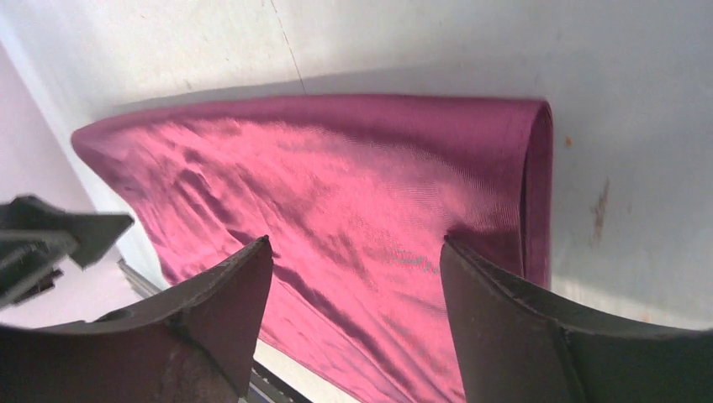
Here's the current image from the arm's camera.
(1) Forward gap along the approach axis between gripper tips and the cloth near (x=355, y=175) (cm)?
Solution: 3.3 cm
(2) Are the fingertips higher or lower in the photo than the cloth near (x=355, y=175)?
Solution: lower
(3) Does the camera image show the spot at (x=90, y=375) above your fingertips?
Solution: no
